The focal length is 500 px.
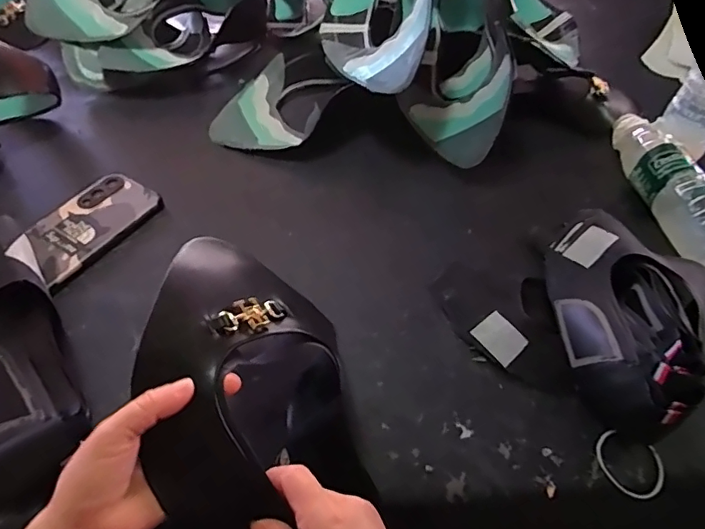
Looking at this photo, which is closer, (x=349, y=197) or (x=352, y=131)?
(x=349, y=197)

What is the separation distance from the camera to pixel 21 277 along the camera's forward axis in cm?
42.6

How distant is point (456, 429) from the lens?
15.57 inches

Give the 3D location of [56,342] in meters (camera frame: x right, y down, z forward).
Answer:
(-0.248, 0.066, 0.430)

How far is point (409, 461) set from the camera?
0.38m

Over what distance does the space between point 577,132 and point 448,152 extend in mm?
192

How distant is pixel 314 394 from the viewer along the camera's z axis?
381 millimetres

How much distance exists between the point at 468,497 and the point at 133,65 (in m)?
0.65

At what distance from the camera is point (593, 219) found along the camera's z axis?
506mm

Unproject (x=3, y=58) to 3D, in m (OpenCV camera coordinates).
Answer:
(-0.374, -0.221, 0.558)

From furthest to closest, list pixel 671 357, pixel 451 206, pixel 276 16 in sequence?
1. pixel 276 16
2. pixel 451 206
3. pixel 671 357

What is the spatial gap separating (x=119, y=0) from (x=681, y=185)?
75.1 centimetres

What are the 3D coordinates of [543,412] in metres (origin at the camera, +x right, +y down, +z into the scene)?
(0.158, 0.123, 0.407)

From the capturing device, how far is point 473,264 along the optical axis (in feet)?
1.61

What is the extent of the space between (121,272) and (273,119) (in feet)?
0.89

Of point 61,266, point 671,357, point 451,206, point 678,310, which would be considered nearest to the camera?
point 671,357

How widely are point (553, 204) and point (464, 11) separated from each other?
0.31 metres

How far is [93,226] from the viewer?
1.688 ft

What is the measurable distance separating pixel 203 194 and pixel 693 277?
1.665ft

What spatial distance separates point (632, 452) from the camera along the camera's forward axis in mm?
389

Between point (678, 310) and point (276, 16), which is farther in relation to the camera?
point (276, 16)

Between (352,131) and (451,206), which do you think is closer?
(451,206)

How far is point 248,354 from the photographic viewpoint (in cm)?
33.3
